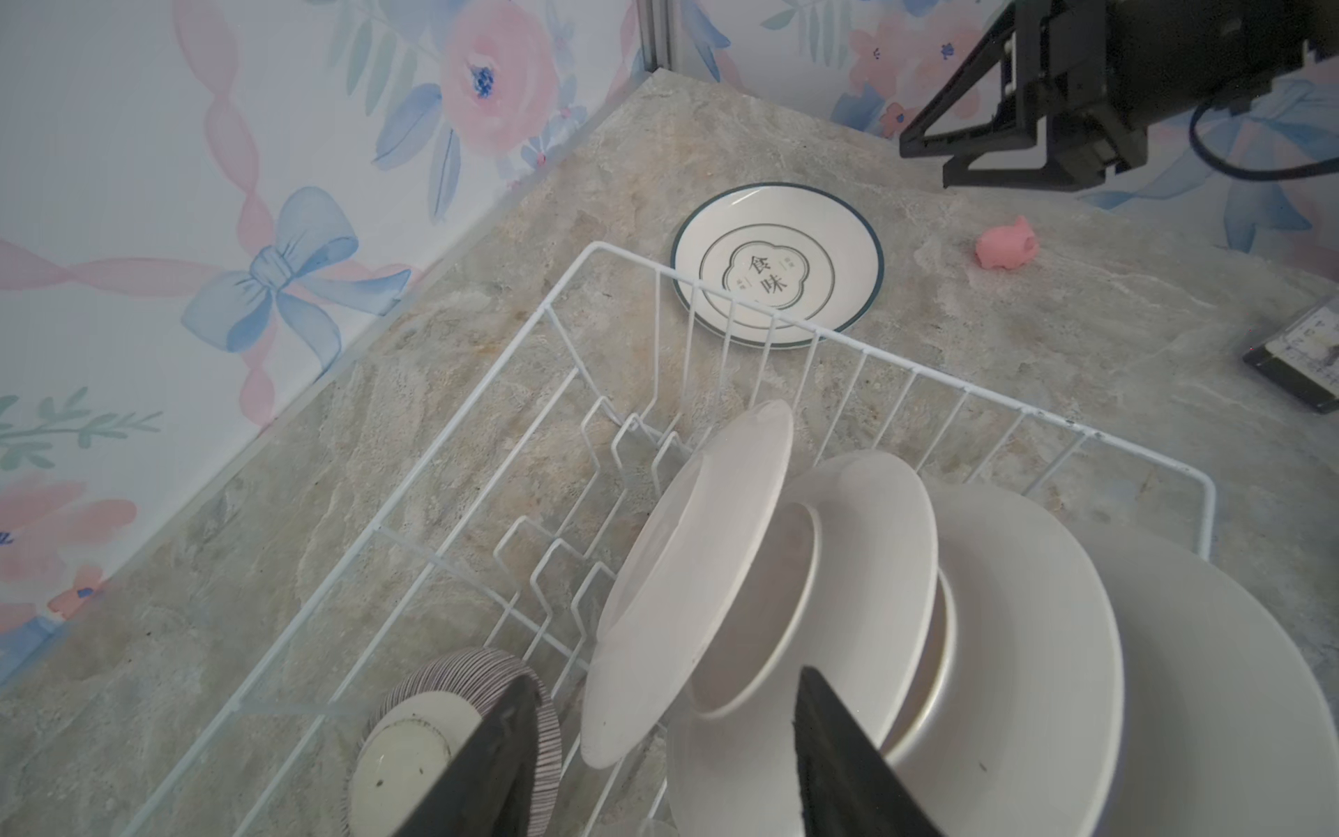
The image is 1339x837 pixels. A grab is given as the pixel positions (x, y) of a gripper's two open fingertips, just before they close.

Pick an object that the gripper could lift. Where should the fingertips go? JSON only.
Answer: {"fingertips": [[981, 226], [1022, 285]]}

